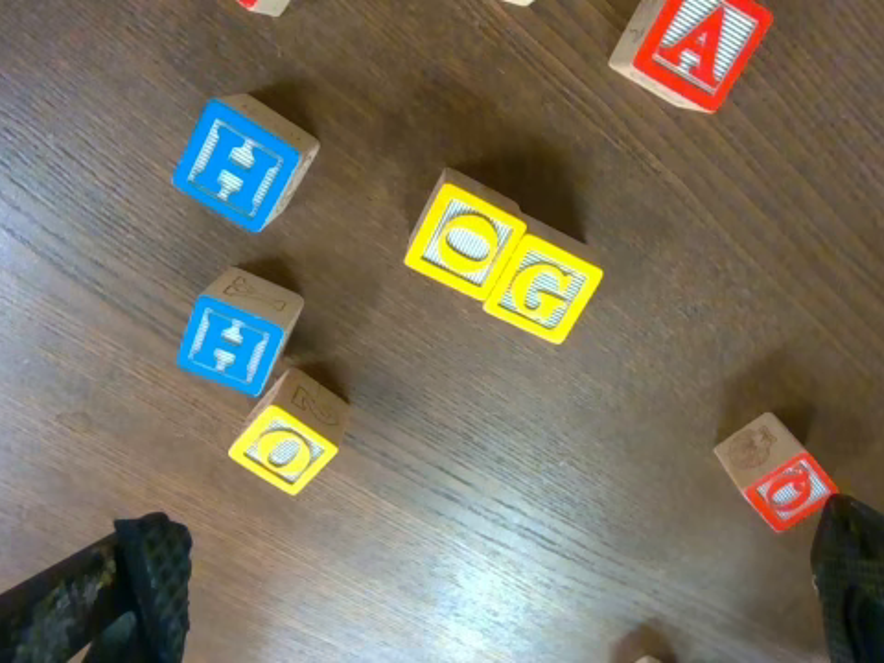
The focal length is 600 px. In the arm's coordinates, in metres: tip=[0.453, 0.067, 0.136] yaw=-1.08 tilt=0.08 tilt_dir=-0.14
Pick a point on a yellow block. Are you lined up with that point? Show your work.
Yellow block: at (546, 286)
Going straight down, the gripper lands at: (465, 301)
Offset right in the picture ~ 0.027 m
Offset up in the picture ~ 0.005 m
Picture right, in the arm's axes = (cos(yaw), sin(yaw)) = (cos(-1.08), sin(-1.08)) = (0.471, -0.882)
Picture up, in the arm's axes = (-sin(yaw), cos(yaw)) = (0.882, 0.471)
Move = offset right * picture right + offset up * picture up = 0.027 * (0.471, -0.882) + 0.005 * (0.882, 0.471) = (0.017, -0.021) m
Target = tip + move = (0.453, 0.067) + (0.017, -0.021) = (0.470, 0.046) m
Length of the move = sqrt(0.017**2 + (-0.021)**2) = 0.027 m
Lined up (within 0.02 m)? 0.027 >= 0.02, so no
